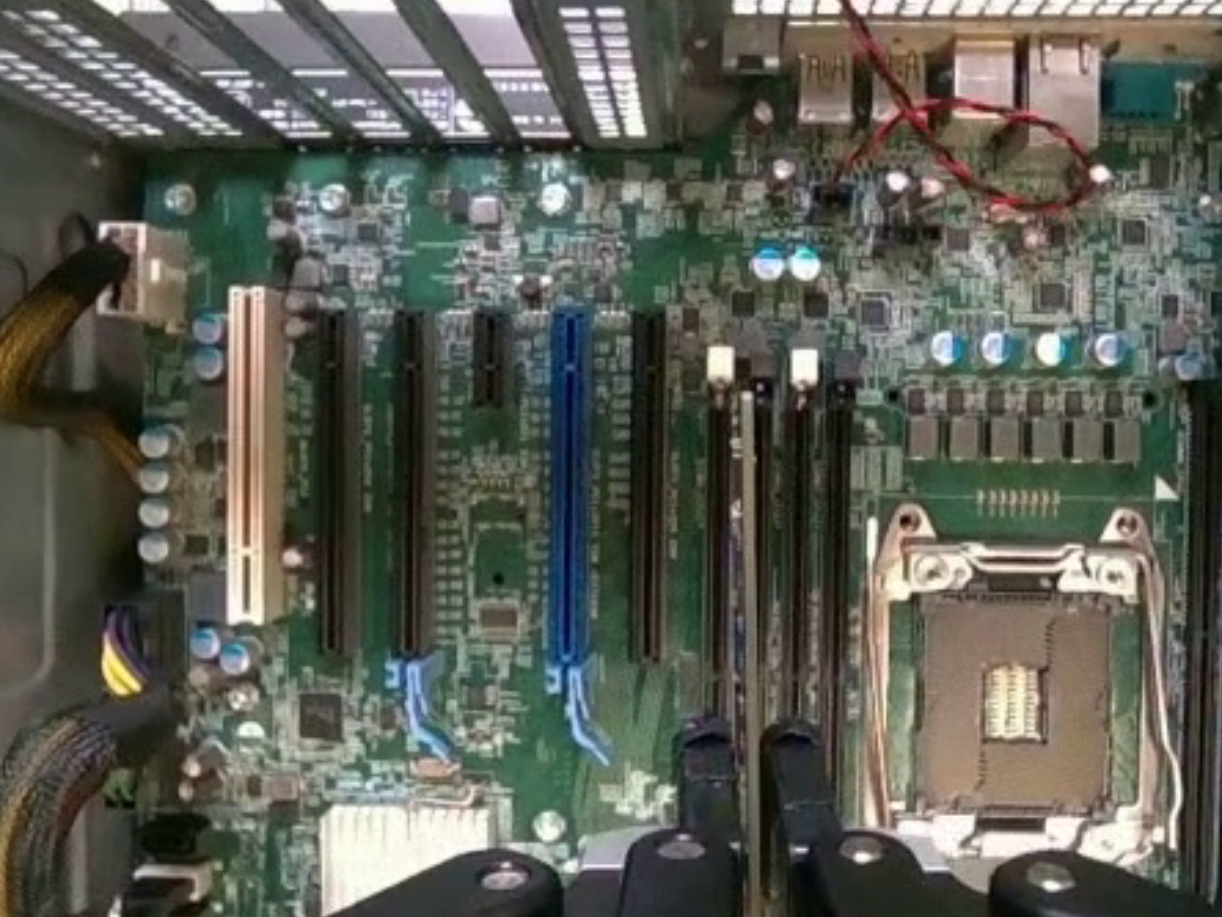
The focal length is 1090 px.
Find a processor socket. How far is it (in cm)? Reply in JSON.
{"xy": [1016, 706], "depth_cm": 28.0}
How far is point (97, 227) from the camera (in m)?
0.278
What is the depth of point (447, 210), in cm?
28.5
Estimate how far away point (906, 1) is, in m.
0.234
